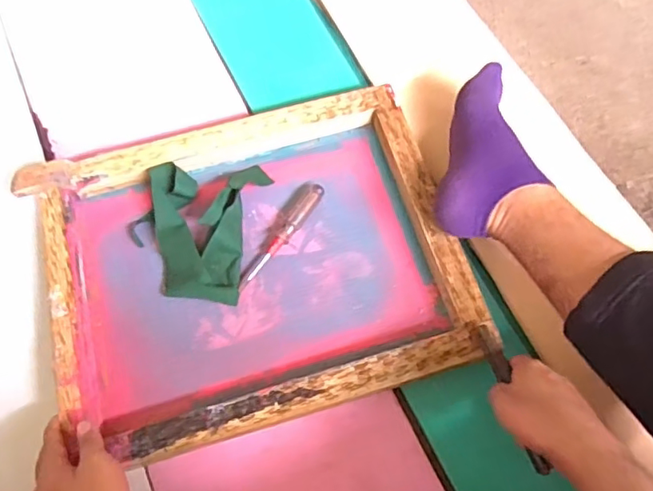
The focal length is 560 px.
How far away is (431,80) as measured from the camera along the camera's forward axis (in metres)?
0.754

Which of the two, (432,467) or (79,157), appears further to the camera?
(79,157)

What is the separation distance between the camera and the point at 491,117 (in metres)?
0.660

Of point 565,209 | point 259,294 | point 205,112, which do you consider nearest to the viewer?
point 565,209

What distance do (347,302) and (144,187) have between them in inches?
11.73

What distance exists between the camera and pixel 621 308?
0.503 metres

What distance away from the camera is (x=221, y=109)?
30.24 inches

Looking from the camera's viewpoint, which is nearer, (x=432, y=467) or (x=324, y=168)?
(x=432, y=467)

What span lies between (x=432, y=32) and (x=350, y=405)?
53.8cm

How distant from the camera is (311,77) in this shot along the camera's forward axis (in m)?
0.779

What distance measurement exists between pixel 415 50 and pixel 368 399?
19.24 inches

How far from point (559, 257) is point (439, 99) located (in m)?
0.287

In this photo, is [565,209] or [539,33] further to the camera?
[539,33]

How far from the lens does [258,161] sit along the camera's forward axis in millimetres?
719

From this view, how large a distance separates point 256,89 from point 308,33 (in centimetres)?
11.9

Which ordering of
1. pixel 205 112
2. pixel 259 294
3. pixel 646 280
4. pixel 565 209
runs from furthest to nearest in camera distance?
pixel 205 112 → pixel 259 294 → pixel 565 209 → pixel 646 280

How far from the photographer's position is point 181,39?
0.807 metres

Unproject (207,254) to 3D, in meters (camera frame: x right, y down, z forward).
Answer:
(-0.142, 0.011, 0.656)

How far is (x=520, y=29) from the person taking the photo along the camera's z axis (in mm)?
824

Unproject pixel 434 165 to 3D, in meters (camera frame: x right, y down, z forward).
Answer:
(0.137, -0.103, 0.711)

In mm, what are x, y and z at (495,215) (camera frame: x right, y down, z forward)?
(184, -33, 608)

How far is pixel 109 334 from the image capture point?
0.632 m

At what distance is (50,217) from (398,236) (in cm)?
41.9
